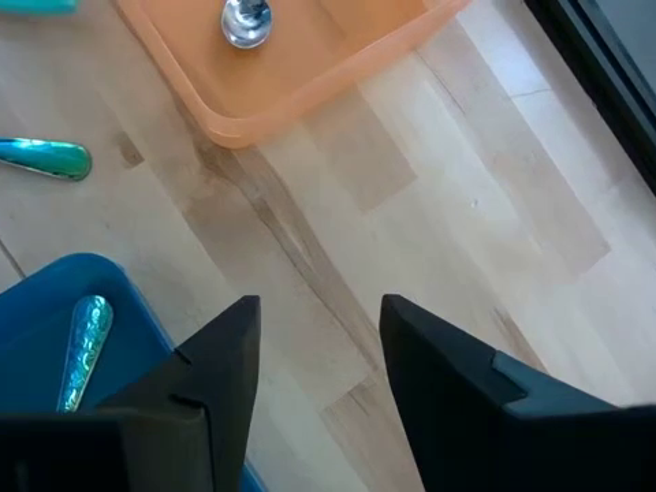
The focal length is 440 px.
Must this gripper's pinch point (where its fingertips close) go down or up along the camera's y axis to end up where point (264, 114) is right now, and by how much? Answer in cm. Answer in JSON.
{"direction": "up", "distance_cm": 7.9}

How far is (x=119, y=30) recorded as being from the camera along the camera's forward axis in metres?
0.25

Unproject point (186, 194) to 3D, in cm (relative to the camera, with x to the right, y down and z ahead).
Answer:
(-8.0, -2.9, 24.7)

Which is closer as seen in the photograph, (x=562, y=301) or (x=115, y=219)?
(x=115, y=219)

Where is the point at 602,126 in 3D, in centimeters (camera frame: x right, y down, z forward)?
(18.9, -8.3, 32.3)

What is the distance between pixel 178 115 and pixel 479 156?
190 mm

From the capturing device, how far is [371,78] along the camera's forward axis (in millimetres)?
285

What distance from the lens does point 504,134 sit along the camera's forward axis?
30.3cm

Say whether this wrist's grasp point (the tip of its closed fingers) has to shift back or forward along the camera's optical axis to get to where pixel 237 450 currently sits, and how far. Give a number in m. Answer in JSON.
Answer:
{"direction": "back", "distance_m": 0.032}

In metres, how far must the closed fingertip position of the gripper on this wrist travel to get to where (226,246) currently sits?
0.15

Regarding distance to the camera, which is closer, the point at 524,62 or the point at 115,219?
the point at 115,219

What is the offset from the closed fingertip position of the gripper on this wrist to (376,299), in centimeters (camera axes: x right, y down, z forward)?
(2.7, 1.3, 15.8)

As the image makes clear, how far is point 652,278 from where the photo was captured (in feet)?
1.04

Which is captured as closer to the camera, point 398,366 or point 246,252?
point 398,366

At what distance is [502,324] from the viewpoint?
0.29 meters

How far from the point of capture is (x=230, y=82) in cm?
26.0

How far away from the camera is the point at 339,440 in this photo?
0.828ft

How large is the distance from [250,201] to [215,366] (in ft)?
0.64

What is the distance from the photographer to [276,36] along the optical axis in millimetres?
269

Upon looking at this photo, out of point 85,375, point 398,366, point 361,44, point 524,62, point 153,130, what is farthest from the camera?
point 524,62

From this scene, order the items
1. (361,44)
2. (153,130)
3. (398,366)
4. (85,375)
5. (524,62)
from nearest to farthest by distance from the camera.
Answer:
(398,366) < (85,375) < (153,130) < (361,44) < (524,62)

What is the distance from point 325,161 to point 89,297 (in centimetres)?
15.2

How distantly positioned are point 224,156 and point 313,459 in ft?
0.59

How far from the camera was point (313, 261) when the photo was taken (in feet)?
0.85

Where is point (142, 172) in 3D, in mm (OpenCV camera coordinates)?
(-104, -41, 242)

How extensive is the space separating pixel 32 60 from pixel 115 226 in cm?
10.4

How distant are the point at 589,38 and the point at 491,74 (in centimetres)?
7.0
